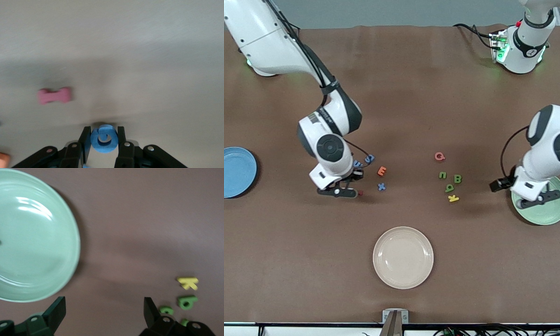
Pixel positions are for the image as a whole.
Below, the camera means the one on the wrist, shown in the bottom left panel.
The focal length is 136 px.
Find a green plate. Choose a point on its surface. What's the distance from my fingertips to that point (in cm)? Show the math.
Where the fingertips would meet: pixel (104, 304), depth ≈ 16.4 cm
Green plate: pixel (53, 272), depth ≈ 23.1 cm
Forward = object depth - fingertip depth = 23.1 - 16.4 = 6.7 cm
Right of the fingertips ≈ -9.2 cm
Down from the fingertips ≈ -2.9 cm
Distance = √(forward² + right² + down²) = √(6.7² + (-9.2)² + (-2.9)²) = 11.7 cm
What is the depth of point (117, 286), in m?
0.25
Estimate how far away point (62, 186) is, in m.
0.21
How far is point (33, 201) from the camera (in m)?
0.21
